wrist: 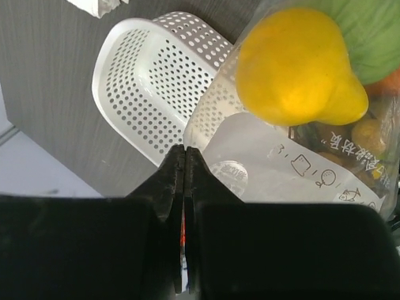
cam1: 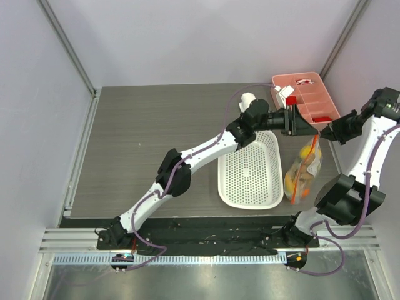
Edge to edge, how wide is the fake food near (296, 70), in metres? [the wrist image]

0.071 m

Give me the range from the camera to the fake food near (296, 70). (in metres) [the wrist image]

0.173 m

